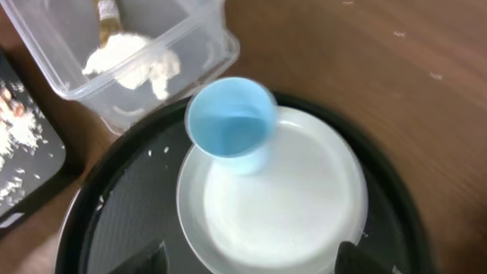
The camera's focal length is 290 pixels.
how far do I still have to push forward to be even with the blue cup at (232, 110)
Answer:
0.208 m
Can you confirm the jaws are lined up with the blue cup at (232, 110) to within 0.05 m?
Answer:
yes
